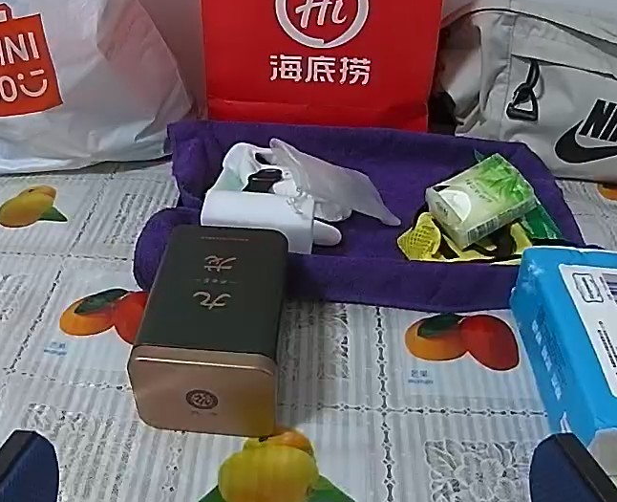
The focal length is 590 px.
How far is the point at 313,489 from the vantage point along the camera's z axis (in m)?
0.308

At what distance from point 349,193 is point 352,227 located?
0.032 m

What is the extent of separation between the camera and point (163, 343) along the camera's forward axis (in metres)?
0.305

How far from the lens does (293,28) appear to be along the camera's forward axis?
528 millimetres

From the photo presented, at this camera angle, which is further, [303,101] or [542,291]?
[303,101]

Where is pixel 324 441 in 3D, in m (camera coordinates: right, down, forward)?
(0.010, 0.112, 0.335)

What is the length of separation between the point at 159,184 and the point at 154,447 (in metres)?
0.288

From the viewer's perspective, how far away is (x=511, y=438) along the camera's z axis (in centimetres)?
34.3

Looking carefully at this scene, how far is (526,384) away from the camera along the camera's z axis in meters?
0.376

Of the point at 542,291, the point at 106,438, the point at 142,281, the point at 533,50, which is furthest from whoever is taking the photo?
the point at 533,50

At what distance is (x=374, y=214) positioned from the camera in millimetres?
482

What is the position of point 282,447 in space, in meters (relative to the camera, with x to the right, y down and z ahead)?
(-0.015, 0.114, 0.330)

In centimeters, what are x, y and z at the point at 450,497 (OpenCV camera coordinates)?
(8.1, 13.9, 30.5)

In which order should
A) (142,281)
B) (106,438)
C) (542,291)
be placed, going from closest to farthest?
(106,438)
(542,291)
(142,281)

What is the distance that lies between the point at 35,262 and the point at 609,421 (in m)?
0.429

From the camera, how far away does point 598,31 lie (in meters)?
0.538

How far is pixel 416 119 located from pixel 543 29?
6.54 inches

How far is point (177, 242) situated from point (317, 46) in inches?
10.50

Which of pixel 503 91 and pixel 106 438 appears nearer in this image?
pixel 106 438

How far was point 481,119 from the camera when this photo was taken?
23.60 inches

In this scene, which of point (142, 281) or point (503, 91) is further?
point (503, 91)

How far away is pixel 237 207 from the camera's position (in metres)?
0.419

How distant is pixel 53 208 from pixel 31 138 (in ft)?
0.240
